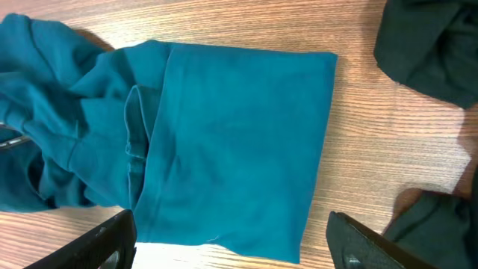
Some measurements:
Compute the displacement from the fingertips to the black garment seen at (426, 53) in the end-effector frame. [mm] 153 mm right, 50 mm up and 133 mm forward.
